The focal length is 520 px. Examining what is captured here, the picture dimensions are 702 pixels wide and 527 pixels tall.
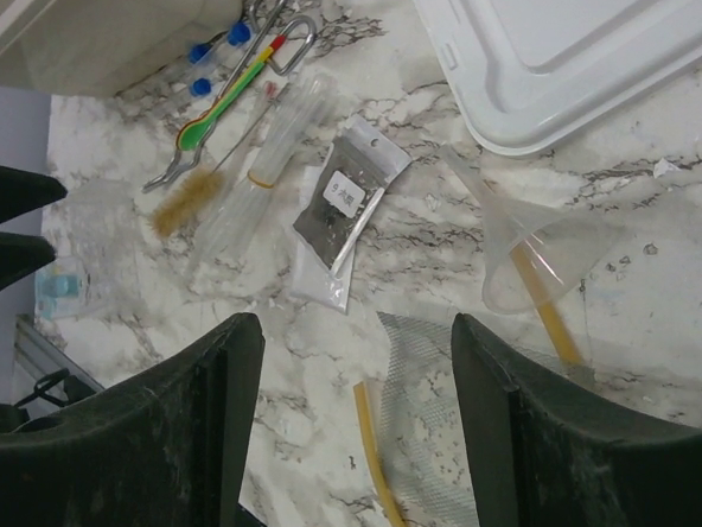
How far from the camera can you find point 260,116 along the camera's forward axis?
402 millimetres

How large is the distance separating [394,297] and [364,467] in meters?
0.117

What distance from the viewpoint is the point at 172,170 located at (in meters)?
0.491

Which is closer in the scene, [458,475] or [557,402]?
[557,402]

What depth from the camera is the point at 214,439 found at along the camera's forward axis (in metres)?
0.105

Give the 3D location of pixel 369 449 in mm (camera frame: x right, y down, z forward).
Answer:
(12, 118, 328)

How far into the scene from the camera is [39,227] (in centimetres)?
75.0

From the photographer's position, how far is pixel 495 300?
279 mm

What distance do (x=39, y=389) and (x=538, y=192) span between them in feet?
2.018

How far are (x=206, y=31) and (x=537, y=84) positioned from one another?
0.291 metres

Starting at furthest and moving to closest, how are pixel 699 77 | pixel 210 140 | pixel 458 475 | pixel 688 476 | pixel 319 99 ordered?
pixel 210 140, pixel 319 99, pixel 458 475, pixel 699 77, pixel 688 476

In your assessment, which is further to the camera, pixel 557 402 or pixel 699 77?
pixel 699 77

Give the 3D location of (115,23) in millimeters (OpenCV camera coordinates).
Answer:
(-179, -183, 395)

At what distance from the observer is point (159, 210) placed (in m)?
0.471

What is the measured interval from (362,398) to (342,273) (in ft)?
0.272

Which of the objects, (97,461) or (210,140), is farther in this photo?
(210,140)

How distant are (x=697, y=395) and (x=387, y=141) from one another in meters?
0.215

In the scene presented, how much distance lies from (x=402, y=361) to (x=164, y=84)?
1.197ft

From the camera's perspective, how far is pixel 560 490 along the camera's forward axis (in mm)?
60

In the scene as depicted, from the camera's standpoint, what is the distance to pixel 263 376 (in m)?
0.409

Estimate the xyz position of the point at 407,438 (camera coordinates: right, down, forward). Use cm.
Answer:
(3.5, 10.9, 32.0)

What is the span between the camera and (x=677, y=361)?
22.2 cm

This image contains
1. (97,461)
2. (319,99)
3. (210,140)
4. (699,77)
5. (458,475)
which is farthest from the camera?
(210,140)
